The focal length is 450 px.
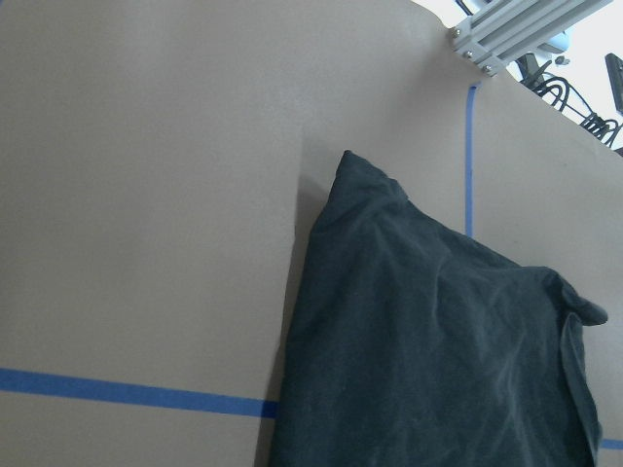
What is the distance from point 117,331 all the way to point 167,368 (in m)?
0.035

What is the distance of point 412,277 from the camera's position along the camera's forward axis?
339 millimetres

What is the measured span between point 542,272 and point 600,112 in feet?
2.179

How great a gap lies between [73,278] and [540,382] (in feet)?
1.332

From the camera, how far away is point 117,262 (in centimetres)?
25.5

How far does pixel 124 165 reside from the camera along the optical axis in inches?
10.60

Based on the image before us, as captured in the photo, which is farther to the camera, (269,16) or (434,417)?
(269,16)

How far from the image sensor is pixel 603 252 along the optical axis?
0.573 meters

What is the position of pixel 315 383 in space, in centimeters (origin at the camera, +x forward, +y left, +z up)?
(28.9, -0.2, -9.4)

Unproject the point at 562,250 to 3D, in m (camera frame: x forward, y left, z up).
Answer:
(0.520, -0.288, -0.017)

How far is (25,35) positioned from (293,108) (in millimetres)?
177

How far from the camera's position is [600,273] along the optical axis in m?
0.556

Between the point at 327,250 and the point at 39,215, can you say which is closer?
the point at 39,215

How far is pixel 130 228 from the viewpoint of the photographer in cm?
26.3

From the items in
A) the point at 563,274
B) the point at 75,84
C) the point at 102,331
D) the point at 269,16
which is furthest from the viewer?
the point at 563,274

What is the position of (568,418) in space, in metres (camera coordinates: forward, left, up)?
(0.432, -0.246, -0.175)

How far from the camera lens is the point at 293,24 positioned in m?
0.371

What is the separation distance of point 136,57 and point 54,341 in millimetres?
179

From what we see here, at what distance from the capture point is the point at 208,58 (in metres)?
0.319

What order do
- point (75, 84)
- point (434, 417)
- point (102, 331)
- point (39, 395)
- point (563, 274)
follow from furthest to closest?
point (563, 274) > point (434, 417) > point (75, 84) > point (102, 331) > point (39, 395)

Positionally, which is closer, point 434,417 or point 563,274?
point 434,417

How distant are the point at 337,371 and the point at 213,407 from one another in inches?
3.24

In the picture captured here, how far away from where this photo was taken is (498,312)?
402 millimetres
